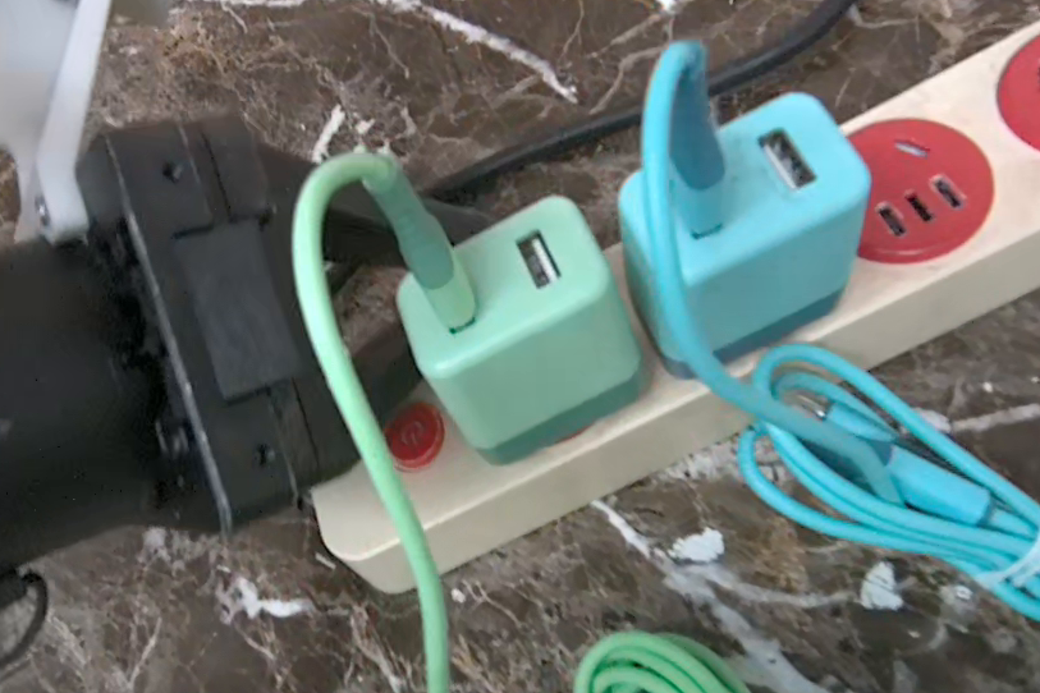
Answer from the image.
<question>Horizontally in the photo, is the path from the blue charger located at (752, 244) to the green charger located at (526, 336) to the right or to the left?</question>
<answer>left</answer>
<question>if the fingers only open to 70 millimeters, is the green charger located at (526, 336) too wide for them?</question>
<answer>No.</answer>
